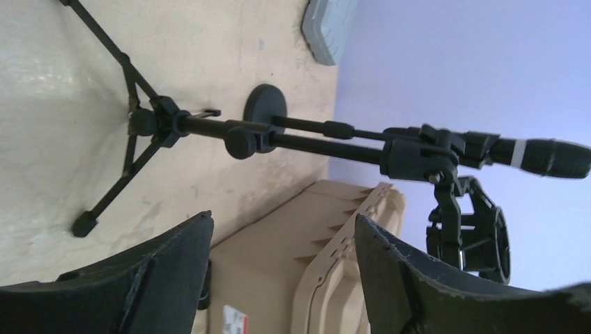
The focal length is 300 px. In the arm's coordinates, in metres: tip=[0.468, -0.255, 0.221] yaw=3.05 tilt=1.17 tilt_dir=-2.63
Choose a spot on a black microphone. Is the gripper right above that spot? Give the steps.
Black microphone: at (553, 158)
Where the gripper would land: (59, 165)
Error right in the image ≈ 0.299 m
Error up in the image ≈ -0.016 m, after correcting for the viewing angle (in raw pixels, the point is above the landing spot)
Image right, in the arm's axes = (cos(yaw), sin(yaw)) = (cos(3.05), sin(3.05)) = (-0.996, 0.091)
Image up, in the arm's axes = (-sin(yaw), cos(yaw)) = (-0.091, -0.996)
Move = error right · image right + error up · image up = 0.299 · (-0.996, 0.091) + (-0.016) · (-0.091, -0.996) = (-0.296, 0.043) m
Goal = tip + move = (0.468, -0.255) + (-0.296, 0.043) = (0.172, -0.212) m
Distance to move = √((-0.296)² + 0.043²) = 0.299 m
Lined up (within 0.02 m)? 0.299 ≥ 0.02, so no
